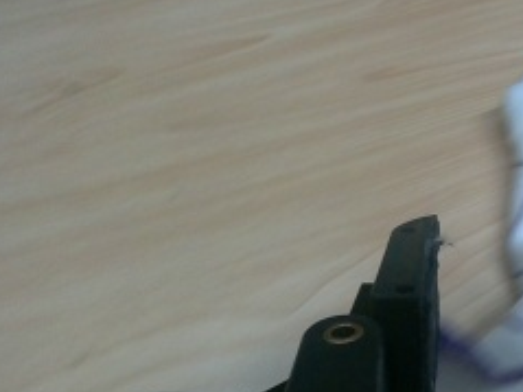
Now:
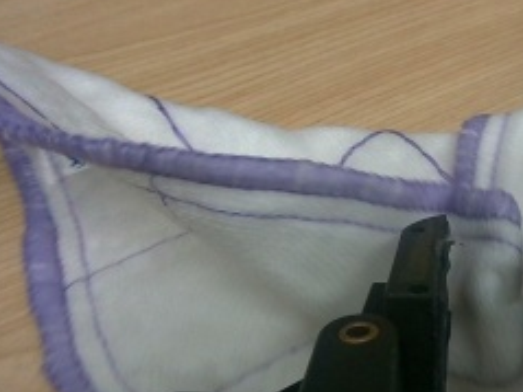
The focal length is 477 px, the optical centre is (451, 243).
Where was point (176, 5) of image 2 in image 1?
[327, 85]
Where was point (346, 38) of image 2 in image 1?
[450, 114]
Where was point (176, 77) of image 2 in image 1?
[329, 135]
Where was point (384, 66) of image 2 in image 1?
[477, 136]
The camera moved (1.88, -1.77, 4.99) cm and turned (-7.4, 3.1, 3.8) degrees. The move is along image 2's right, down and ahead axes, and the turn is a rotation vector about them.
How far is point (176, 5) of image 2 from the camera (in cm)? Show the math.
Match in image 1: (327, 85)
Lens distortion: small
Corrected for the turn = (327, 85) rotated by (7.4, -3.1, -3.8) degrees = (278, 20)
Parallax in x = 278 - 176 = 102 px
Pixels from centre = 278 - 451 = -173 px
Depth = (focal length * move right - pixels from centre * move ahead) / parallax = (477 * 1.88 - (-173) * 4.99) / 102 = (896.76 - (-863.27)) / 102 = 1760.03 / 102 = 17.3 cm
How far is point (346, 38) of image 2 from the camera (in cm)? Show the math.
Match in image 1: (450, 114)
Lens distortion: small
Corrected for the turn = (450, 114) rotated by (7.4, -3.1, -3.8) degrees = (412, 46)
Parallax in x = 412 - 346 = 66 px
Pixels from centre = 412 - 451 = -39 px
Depth = (focal length * move right - pixels from centre * move ahead) / parallax = (477 * 1.88 - (-39) * 4.99) / 66 = (896.76 - (-194.61)) / 66 = 1091.37 / 66 = 16.5 cm
